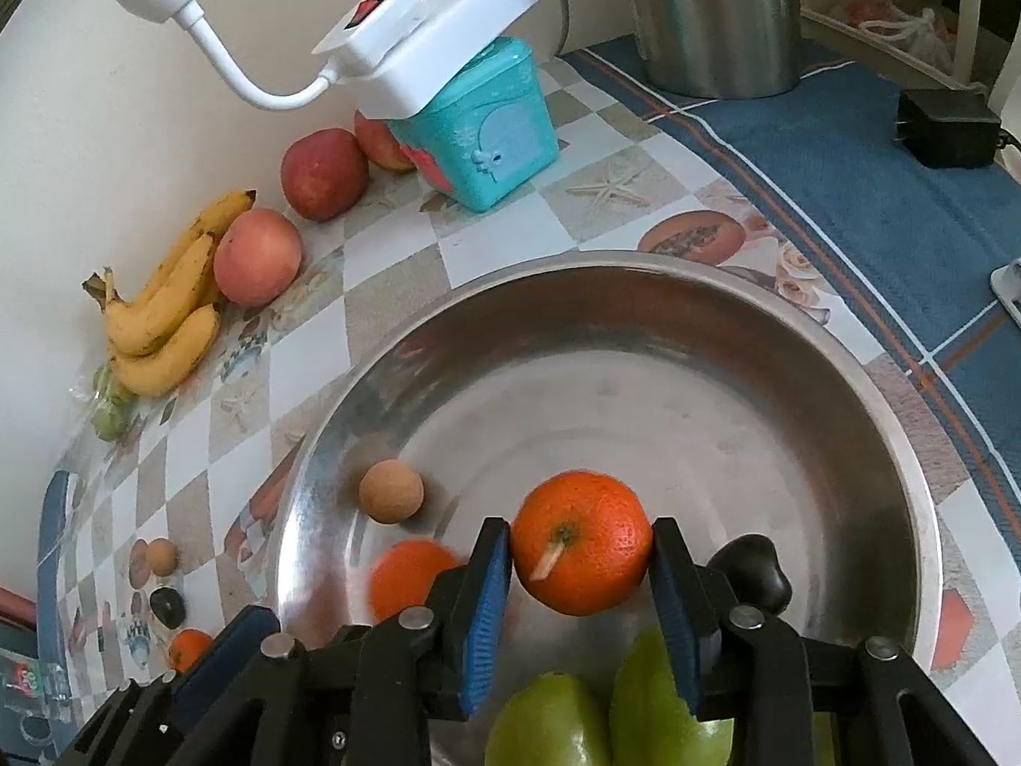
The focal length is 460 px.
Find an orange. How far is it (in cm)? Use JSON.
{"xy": [579, 532], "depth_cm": 10.4}
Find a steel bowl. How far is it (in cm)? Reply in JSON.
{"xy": [668, 375], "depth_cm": 17.5}
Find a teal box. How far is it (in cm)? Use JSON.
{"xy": [484, 133], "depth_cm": 21.1}
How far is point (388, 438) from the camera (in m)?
0.189
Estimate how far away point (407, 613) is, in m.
0.077
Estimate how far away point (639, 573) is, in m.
0.108
